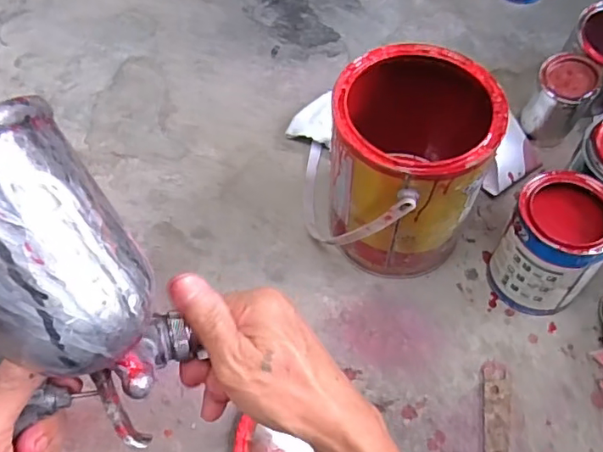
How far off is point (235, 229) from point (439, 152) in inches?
10.45

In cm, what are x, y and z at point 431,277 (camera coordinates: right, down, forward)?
(15.6, 6.2, 64.6)

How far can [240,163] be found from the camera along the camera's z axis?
0.736m

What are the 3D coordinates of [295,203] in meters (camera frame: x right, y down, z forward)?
(-0.007, -0.029, 0.699)

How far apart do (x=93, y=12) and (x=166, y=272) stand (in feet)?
1.530

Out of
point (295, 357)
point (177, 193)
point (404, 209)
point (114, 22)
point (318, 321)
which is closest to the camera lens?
point (295, 357)

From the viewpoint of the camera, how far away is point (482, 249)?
66.2cm

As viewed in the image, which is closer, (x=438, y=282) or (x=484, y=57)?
(x=438, y=282)

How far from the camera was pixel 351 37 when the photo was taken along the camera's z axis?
81.3 cm

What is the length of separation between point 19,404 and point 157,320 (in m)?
0.079

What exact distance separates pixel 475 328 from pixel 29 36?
2.556 feet

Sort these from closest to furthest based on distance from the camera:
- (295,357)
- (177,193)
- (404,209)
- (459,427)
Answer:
(295,357) < (404,209) < (459,427) < (177,193)

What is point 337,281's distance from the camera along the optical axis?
25.44 inches

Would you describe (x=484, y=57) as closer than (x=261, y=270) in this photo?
No

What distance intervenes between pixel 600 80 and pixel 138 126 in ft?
1.938

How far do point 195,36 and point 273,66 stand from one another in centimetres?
13.1

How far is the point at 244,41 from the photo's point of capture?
830 millimetres

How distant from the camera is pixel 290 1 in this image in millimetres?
856

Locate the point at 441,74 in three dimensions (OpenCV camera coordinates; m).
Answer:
(0.142, -0.153, 0.553)

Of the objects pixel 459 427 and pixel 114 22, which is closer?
pixel 459 427

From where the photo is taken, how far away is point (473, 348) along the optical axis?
593 millimetres

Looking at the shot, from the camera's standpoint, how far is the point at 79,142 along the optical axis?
0.769 meters

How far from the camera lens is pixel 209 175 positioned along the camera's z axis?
2.381ft
